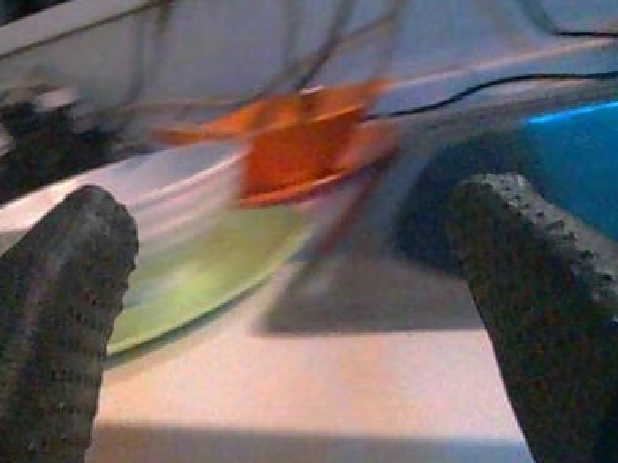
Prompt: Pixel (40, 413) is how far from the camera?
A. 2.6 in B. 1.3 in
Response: A.

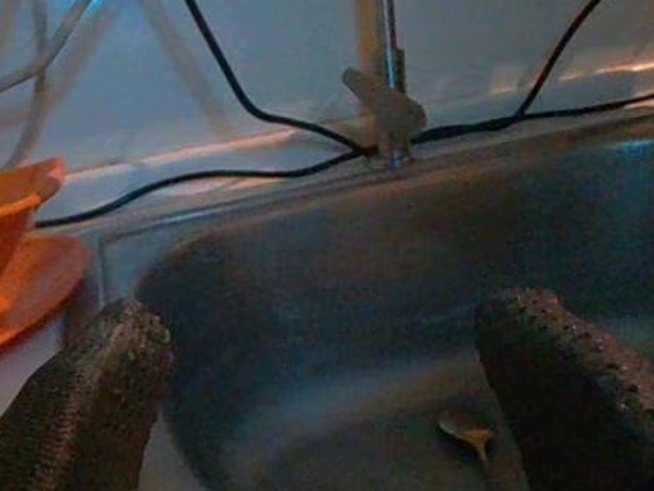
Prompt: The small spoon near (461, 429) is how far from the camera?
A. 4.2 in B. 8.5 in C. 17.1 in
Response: C.

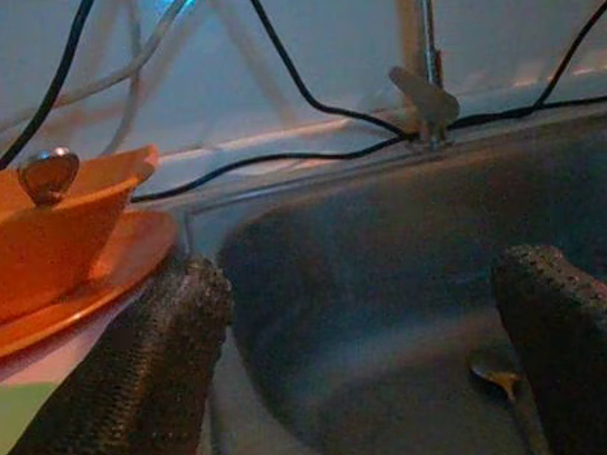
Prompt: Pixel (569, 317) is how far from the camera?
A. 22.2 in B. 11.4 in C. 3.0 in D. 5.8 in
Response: C.

